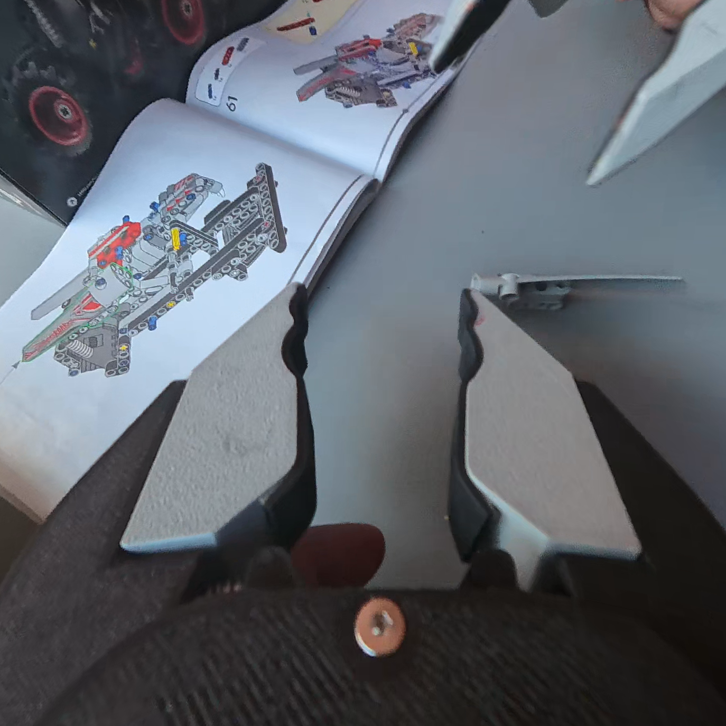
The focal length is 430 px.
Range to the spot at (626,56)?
That's 8.6 inches.

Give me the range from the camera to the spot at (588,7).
Roughly 9.2 inches from the viewpoint.

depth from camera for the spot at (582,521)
The spot at (582,521) sits about 2.6 inches away.

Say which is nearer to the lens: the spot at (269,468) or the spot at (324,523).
The spot at (269,468) is closer to the camera.

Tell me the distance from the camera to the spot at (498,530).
I'd estimate 2.7 inches.

